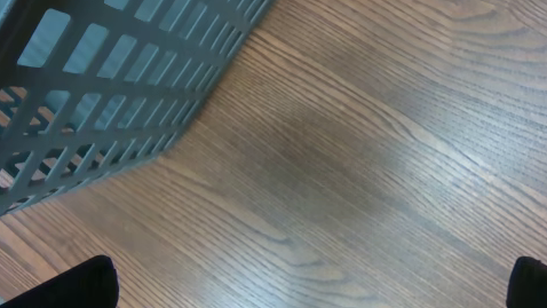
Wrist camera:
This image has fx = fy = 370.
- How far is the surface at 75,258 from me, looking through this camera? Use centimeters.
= 43.8
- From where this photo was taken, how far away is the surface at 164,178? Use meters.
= 0.405
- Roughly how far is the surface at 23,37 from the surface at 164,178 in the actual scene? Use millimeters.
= 272
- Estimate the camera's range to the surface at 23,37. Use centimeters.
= 14.3
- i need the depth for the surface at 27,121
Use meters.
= 0.177
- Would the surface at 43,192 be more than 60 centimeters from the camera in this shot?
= no
